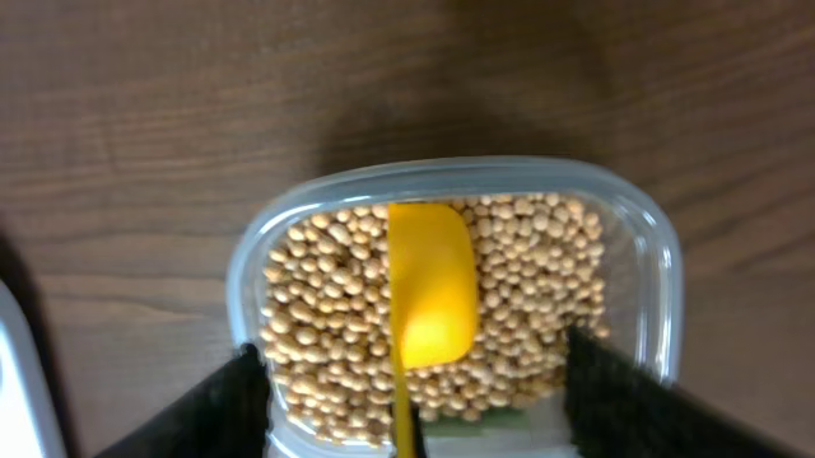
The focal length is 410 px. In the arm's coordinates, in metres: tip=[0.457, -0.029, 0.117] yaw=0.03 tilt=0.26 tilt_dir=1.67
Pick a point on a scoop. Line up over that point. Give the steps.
Scoop: pixel (434, 297)
Where the gripper would land: (406, 306)
Error right in the image ≈ 0.009 m
Error up in the image ≈ 0.002 m
Image right, in the arm's axes = (cos(yaw), sin(yaw)) = (cos(0.03), sin(0.03)) = (1.000, 0.030)
Image up, in the arm's axes = (-sin(yaw), cos(yaw)) = (-0.030, 1.000)
Move = error right × image right + error up × image up = 0.009 × (1.000, 0.030) + 0.002 × (-0.030, 1.000) = (0.009, 0.002) m
Target = tip + move = (0.457, -0.029) + (0.009, 0.002) = (0.466, -0.027) m
Length of the move = √(0.009² + 0.002²) = 0.009 m
Lined up before the move (within 0.02 m)? 0.009 < 0.02, so yes
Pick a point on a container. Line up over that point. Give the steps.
Container: pixel (641, 267)
Where the gripper would land: (406, 306)
Error right in the image ≈ 0.085 m
Error up in the image ≈ 0.010 m
Image right, in the arm's axes = (cos(yaw), sin(yaw)) = (cos(0.03), sin(0.03)) = (1.000, 0.030)
Image up, in the arm's axes = (-sin(yaw), cos(yaw)) = (-0.030, 1.000)
Move = error right × image right + error up × image up = 0.085 × (1.000, 0.030) + 0.010 × (-0.030, 1.000) = (0.085, 0.013) m
Target = tip + move = (0.457, -0.029) + (0.085, 0.013) = (0.542, -0.016) m
Length of the move = √(0.085² + 0.013²) = 0.086 m
Lined up before the move (within 0.02 m)? 0.086 ≥ 0.02, so no
